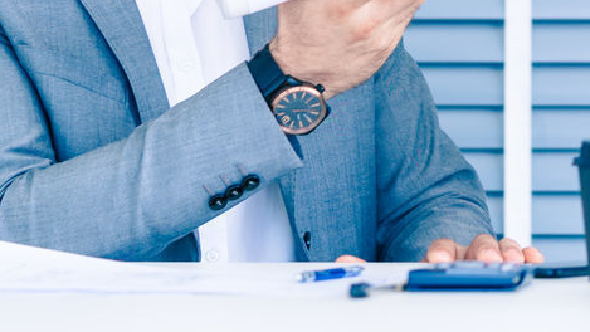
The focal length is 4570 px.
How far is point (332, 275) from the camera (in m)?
3.11
